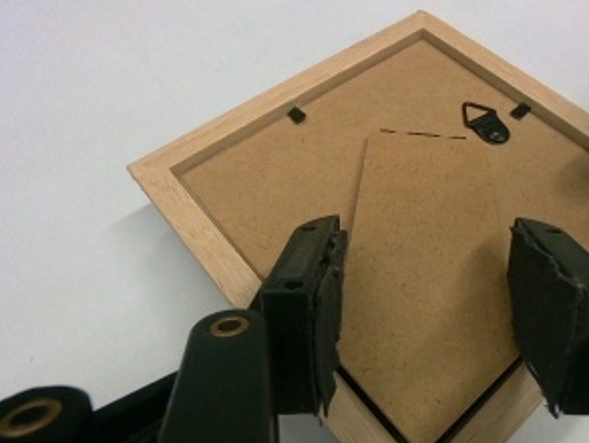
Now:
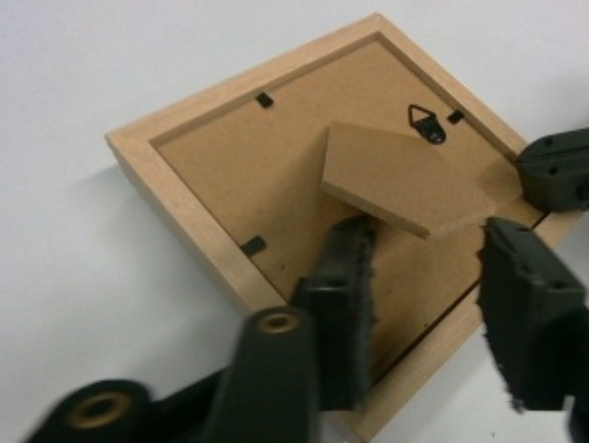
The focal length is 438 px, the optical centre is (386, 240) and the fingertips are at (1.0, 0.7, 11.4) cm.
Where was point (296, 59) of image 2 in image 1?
[330, 68]
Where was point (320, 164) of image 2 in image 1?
[357, 178]
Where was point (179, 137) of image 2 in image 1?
[204, 163]
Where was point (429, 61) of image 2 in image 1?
[481, 50]
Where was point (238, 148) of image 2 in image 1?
[266, 168]
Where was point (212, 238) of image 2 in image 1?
[230, 270]
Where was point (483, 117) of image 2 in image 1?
[555, 107]
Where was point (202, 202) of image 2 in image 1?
[222, 230]
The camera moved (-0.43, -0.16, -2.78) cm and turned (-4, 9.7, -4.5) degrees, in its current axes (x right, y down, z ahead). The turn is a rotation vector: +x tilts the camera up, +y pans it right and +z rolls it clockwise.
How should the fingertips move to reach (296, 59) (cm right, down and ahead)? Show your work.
Same point in image 1: (330, 68)
Lens distortion: small
With the camera's turn undone = (330, 68) rotated by (4, -9.7, 4.5) degrees = (265, 18)
Shift in y = 18 - 59 = -41 px
Pixels from centre = 18 - 240 = -222 px
Depth = (focal length × move down - pixels from centre × move ahead) / shift = (438 × (-0.16) - (-222) × (-2.78)) / (-41) = (-70.08 - 617.16) / (-41) = -687.24 / (-41) = 16.8 cm
Right of the camera = (x - centre x) × depth / focal length = (296 - 386) × 16.8 / 438 = -3.5 cm
Down from the camera = (y - centre y) × depth / focal length = (59 - 240) × 16.8 / 438 = -6.9 cm
Offset = (right, down, depth) - fingertips = (-3.5, -6.9, 16.8) - (1.0, 0.7, 11.4) = (-4.5, -7.6, 5.4) cm
Between the fingers? no
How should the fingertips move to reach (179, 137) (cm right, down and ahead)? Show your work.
Same point in image 1: (204, 163)
Lens distortion: small
With the camera's turn undone = (204, 163) rotated by (4, -9.7, 4.5) degrees = (114, 104)
Shift in x = 114 - 179 = -65 px
Pixels from centre = 114 - 386 = -272 px
Depth = (focal length × move right - pixels from centre × move ahead) / shift = (438 × (-0.43) - (-272) × (-2.78)) / (-65) = (-188.34 - 756.16) / (-65) = -944.5 / (-65) = 14.5 cm
Right of the camera = (x - centre x) × depth / focal length = (179 - 386) × 14.5 / 438 = -6.9 cm
Down from the camera = (y - centre y) × depth / focal length = (137 - 240) × 14.5 / 438 = -3.4 cm
Offset = (right, down, depth) - fingertips = (-6.9, -3.4, 14.5) - (1.0, 0.7, 11.4) = (-7.9, -4.1, 3.1) cm
Between the fingers? no
